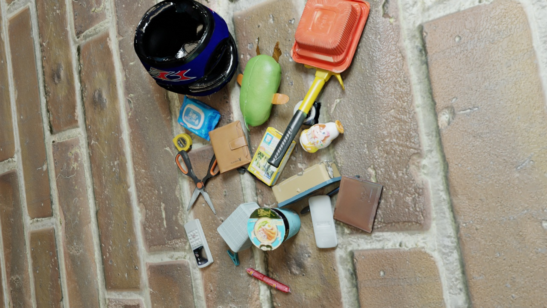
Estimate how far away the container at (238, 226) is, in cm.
109.6
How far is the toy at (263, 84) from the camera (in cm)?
105.9
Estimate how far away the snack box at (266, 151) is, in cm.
108.0
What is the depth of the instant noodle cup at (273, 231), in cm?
102.3
